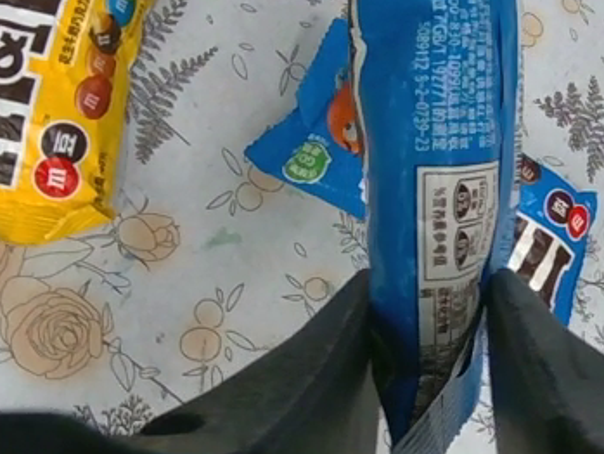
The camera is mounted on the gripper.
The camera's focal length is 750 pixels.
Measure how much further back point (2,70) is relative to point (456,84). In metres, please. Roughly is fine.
about 0.12 m
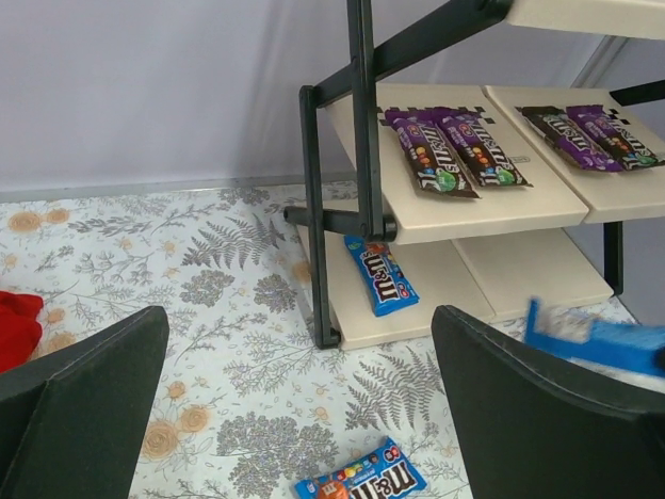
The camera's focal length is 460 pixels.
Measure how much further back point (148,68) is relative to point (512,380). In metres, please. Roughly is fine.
about 0.47 m
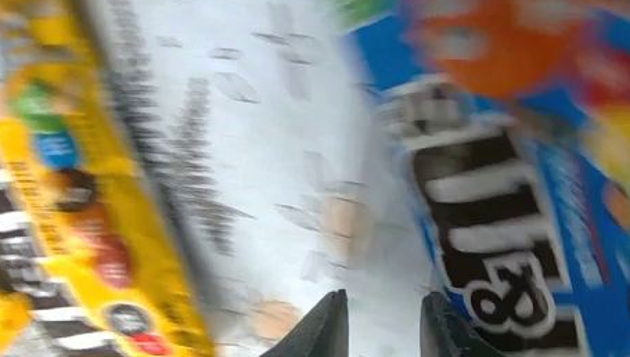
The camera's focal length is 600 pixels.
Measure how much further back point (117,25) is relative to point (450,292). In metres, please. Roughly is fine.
about 0.04 m
